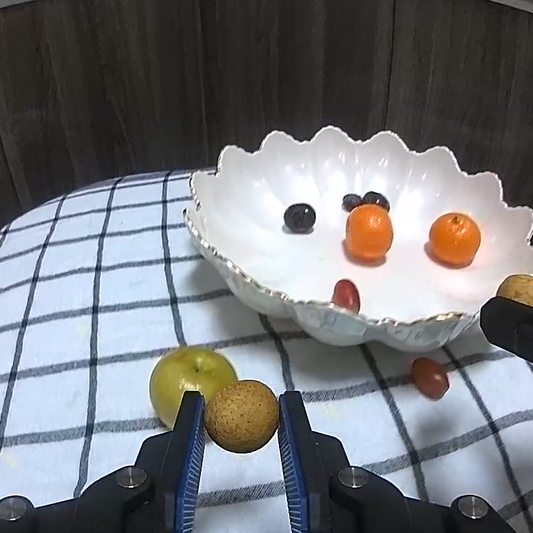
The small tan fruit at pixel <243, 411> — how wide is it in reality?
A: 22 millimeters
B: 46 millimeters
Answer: A
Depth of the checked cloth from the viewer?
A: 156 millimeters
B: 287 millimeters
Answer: B
